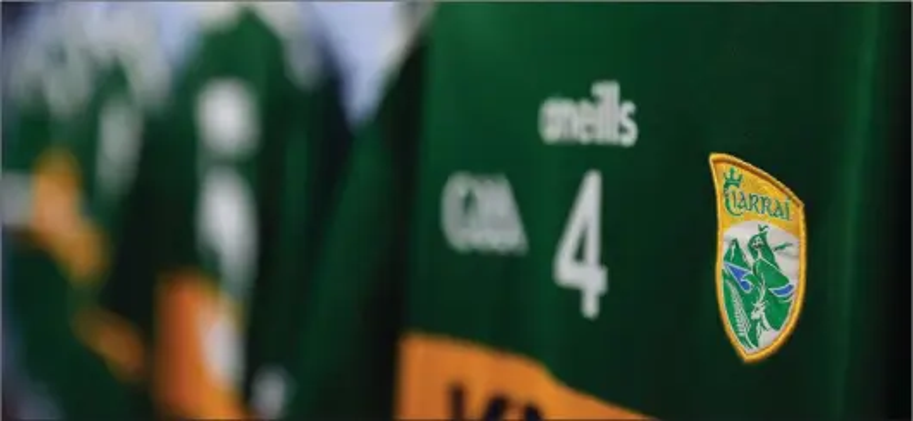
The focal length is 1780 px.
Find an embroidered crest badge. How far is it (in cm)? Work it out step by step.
Pixel: (757, 256)
Endpoints: (746, 163), (765, 358)
Apparent size = sqrt((765 - 746)^2 + (358 - 163)^2) = 196 px
Actual size: about 8.6 cm
Depth = focal length * actual size / apparent size = 1780 * 8.6 / 196 = 78.1 cm
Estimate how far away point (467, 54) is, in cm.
98.3
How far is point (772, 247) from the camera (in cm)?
77.1
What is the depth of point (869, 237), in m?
0.768
